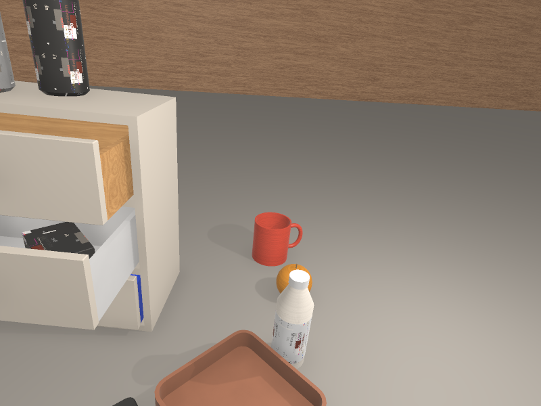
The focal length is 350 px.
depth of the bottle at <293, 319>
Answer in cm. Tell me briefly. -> Around 50.8 cm.
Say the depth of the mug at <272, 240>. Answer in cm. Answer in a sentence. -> The mug at <272, 240> sits about 77.5 cm away.
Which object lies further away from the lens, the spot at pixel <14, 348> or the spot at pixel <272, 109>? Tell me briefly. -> the spot at pixel <272, 109>
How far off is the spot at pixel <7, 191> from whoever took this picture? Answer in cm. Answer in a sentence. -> It's 40.7 cm away.
